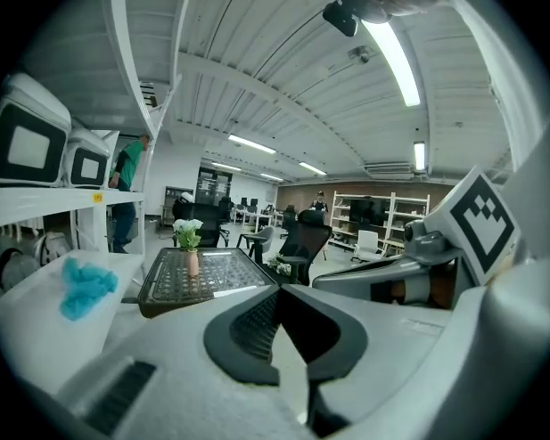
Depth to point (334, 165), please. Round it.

4.3 metres.

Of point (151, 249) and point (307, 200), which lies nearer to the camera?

Point (151, 249).

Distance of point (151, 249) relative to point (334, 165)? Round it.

5.6 metres.

